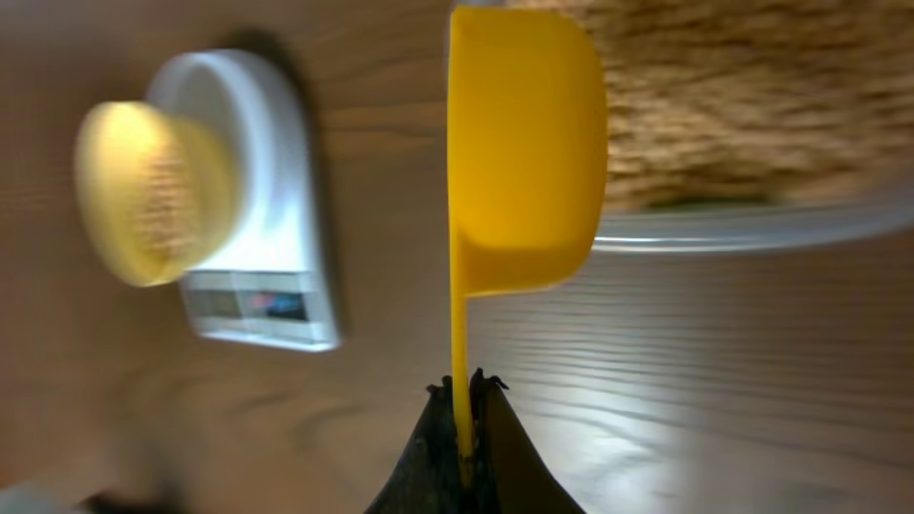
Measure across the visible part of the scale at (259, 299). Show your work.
Physical span ≈ 21.4 cm
Opposite edges: (215, 50), (267, 344)
Apparent span = √((267 - 215)² + (344 - 50)²) = 299 px
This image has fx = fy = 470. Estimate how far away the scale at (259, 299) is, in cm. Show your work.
Depth = focal length × physical span / apparent span = 470 × 21.4 / 299 = 33.6 cm
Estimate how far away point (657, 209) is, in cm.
17.5
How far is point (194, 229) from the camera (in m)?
0.287
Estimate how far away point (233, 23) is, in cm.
34.1
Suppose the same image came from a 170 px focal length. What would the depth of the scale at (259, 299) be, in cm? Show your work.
Depth = focal length × physical span / apparent span = 170 × 21.4 / 299 = 12.2 cm
